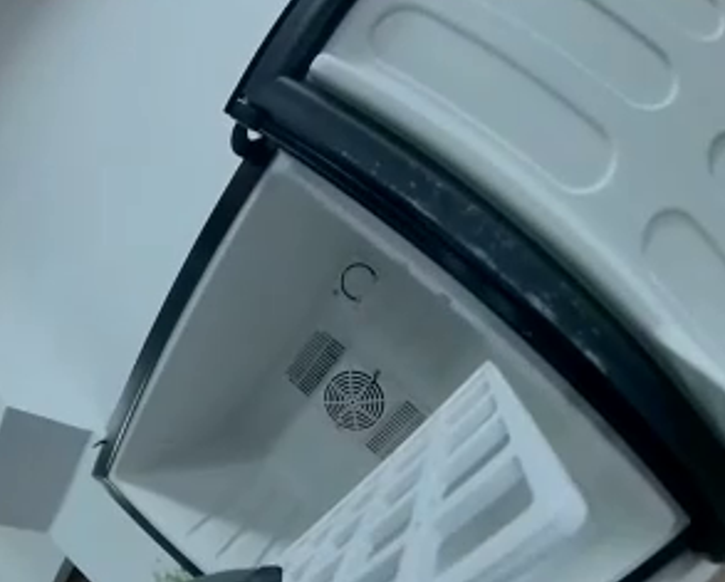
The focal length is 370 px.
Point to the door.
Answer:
[706,92]

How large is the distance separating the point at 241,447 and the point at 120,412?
0.213 m

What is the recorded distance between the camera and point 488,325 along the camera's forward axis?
0.237m

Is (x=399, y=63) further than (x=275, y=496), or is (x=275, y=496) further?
(x=275, y=496)

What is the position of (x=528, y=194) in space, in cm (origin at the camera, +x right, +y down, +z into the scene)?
(7.8, -4.8, 17.6)

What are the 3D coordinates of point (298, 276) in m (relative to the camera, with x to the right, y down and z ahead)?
(-0.067, -0.017, 0.398)

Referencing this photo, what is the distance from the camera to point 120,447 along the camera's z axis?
30.7cm

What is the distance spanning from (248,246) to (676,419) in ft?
0.996

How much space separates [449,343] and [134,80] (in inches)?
36.23

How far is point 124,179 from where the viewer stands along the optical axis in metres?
0.756

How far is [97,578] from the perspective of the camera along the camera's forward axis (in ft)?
1.989

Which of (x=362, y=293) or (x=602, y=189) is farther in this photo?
(x=362, y=293)

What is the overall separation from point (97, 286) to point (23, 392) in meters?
0.288

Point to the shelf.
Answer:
[441, 494]

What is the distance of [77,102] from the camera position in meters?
0.816

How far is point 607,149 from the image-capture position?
17.5 centimetres

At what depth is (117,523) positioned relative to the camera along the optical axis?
0.622m

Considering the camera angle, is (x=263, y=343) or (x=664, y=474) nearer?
(x=664, y=474)

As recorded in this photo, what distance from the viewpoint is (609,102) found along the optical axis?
0.567 feet
